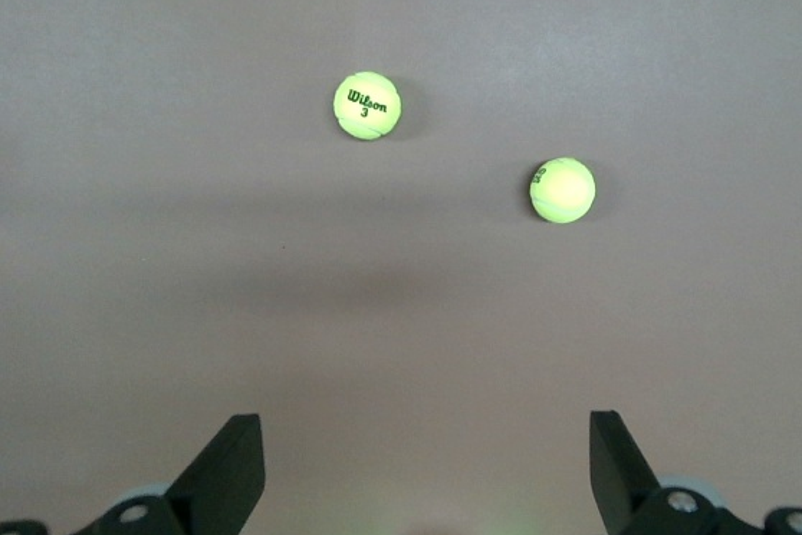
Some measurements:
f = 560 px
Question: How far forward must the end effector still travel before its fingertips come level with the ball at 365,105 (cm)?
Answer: ~40.6 centimetres

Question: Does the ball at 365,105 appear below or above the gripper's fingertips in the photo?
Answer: Above

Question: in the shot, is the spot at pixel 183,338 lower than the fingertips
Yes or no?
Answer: No

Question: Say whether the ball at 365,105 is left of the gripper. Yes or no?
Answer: Yes

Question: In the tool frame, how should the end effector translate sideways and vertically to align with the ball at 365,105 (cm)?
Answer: Left: 8.2 centimetres; up: 12.6 centimetres

